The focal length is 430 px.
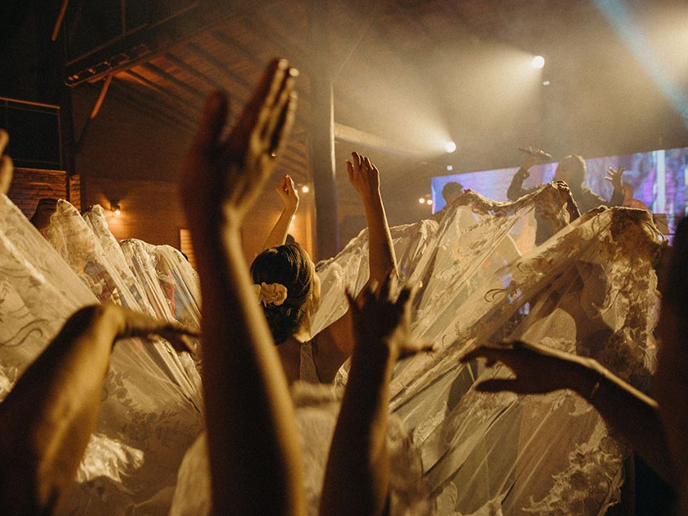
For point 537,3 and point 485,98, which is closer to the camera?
point 537,3

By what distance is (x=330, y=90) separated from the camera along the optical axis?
4194mm

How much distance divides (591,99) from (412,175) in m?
4.44

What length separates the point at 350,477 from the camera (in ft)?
1.99

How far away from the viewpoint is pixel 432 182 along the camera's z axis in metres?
8.08

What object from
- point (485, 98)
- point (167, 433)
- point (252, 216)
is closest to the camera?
point (167, 433)

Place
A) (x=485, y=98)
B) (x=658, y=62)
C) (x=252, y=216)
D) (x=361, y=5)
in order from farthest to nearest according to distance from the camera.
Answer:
(x=252, y=216) → (x=485, y=98) → (x=658, y=62) → (x=361, y=5)

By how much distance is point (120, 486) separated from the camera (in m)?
0.95

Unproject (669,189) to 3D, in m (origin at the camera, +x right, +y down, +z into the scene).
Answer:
(4.21, -0.89, 5.83)

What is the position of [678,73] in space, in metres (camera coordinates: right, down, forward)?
(4.38, -2.42, 5.94)

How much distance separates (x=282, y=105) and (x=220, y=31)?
22.1 ft

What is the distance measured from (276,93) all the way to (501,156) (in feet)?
26.2

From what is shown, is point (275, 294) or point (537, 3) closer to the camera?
point (275, 294)

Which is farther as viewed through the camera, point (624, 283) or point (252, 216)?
point (252, 216)

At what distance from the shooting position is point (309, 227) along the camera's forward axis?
36.4 ft

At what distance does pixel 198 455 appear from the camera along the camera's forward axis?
2.52 ft

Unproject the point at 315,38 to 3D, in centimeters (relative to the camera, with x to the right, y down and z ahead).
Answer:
(-28, -208, 410)

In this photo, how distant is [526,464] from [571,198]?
958mm

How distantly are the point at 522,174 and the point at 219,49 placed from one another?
5081mm

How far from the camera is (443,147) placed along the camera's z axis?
29.0ft

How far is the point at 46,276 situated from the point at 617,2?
692 centimetres

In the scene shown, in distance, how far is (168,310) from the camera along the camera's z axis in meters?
1.75

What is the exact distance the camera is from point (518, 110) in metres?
7.49
